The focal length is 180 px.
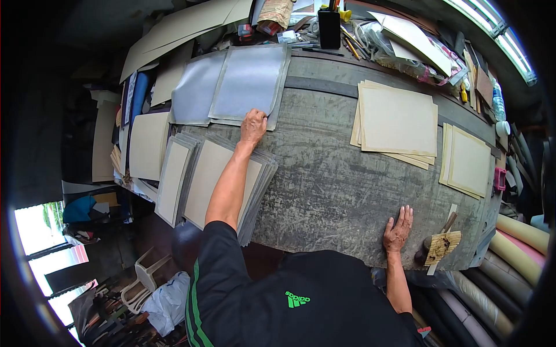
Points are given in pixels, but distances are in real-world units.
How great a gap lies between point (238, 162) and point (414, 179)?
1.862ft

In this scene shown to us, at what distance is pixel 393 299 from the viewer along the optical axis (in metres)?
0.343

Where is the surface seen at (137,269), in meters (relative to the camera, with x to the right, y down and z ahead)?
(-1.643, 0.979, 1.297)

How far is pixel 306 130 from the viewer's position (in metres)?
0.553

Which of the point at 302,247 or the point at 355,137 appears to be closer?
the point at 355,137

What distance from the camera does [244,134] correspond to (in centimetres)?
48.9

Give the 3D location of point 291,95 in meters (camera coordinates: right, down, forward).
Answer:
(0.024, -0.292, 0.549)

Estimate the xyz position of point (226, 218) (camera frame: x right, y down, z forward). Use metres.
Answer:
(-0.125, 0.078, 0.366)

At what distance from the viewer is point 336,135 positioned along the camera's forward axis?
536 millimetres

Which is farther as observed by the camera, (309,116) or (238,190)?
(309,116)

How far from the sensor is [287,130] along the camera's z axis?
565 millimetres

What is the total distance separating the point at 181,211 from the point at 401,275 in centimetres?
80.8

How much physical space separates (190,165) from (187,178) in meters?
0.047

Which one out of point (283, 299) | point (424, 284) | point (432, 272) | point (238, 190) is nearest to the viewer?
point (283, 299)

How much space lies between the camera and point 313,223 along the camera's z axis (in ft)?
1.886

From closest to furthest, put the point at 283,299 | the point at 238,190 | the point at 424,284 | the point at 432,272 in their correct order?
1. the point at 283,299
2. the point at 238,190
3. the point at 432,272
4. the point at 424,284

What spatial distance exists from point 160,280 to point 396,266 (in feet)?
7.511

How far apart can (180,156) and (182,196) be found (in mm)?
153

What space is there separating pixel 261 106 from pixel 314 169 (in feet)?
0.915

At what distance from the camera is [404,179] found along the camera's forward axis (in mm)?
500

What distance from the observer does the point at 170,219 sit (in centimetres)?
59.3

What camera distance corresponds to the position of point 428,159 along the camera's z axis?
0.472 meters
